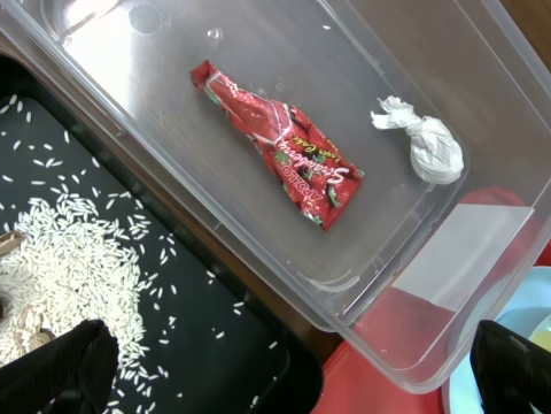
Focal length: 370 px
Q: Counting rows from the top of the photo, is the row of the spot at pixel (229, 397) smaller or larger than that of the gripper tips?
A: Larger.
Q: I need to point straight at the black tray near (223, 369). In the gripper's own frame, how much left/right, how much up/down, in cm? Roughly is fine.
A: 5 centimeters left; 13 centimeters down.
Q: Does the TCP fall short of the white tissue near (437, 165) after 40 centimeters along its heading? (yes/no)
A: No.
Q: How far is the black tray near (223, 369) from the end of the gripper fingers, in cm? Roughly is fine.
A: 18 centimeters.
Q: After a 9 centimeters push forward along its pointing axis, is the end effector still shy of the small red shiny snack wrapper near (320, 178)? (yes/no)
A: Yes.
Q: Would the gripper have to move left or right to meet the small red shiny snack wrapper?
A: Right.
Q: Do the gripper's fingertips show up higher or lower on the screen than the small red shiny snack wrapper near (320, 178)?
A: Lower.
